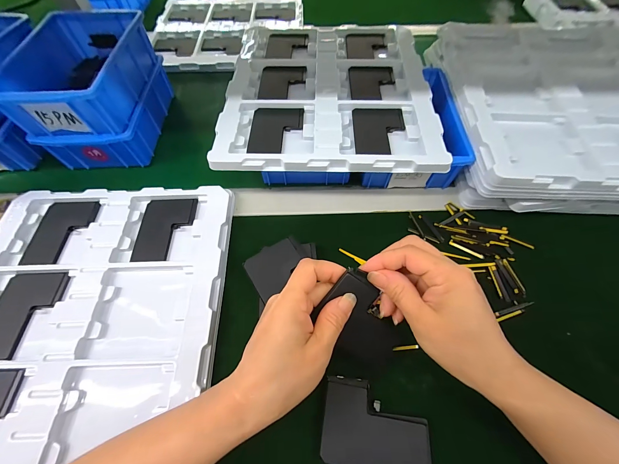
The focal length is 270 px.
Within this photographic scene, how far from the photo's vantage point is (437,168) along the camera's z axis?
311 mm

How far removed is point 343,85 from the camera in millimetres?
386

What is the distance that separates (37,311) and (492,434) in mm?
468

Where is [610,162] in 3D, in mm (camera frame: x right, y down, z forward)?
(338, -78, 304)

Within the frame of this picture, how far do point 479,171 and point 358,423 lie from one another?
0.973 ft

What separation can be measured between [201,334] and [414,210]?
0.294 meters

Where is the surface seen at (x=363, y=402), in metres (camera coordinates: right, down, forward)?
(0.049, 0.154, 0.245)

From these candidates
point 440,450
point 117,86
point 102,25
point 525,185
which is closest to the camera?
point 440,450

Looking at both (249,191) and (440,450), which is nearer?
(440,450)

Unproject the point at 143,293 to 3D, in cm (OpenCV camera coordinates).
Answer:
(-18.5, 6.8, 30.2)

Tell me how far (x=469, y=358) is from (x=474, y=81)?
0.369 m

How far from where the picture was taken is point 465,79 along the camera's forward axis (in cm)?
37.5

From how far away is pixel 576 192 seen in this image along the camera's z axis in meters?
0.302

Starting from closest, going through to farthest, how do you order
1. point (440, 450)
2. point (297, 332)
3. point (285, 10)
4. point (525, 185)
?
point (297, 332), point (440, 450), point (525, 185), point (285, 10)

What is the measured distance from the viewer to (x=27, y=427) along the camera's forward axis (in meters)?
0.233

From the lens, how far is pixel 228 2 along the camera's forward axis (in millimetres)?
643

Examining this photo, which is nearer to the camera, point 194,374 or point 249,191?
point 194,374

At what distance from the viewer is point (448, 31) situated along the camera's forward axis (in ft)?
1.390

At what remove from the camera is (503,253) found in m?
0.322

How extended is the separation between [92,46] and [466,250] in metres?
0.614

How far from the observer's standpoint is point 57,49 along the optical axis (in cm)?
39.2

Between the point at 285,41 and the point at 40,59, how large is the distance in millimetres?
348

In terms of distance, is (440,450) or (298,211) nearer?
(440,450)
